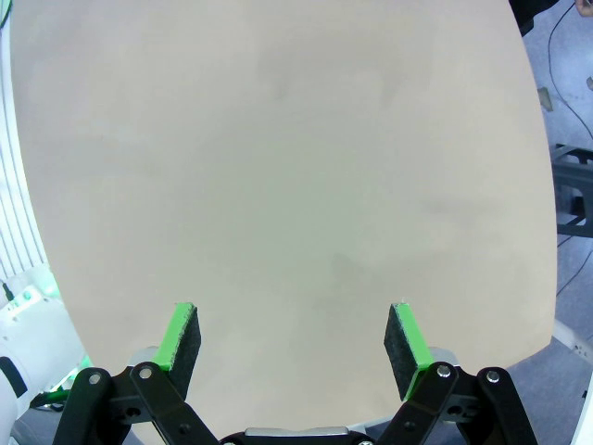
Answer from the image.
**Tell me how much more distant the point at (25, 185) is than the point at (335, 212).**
By about 10.7 centimeters.

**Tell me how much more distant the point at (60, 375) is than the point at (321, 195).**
By about 10.2 centimeters.

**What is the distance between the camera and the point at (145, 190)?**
Somewhere near 30.2 centimeters.

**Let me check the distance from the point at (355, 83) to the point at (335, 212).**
My estimate is 12.4 centimeters.

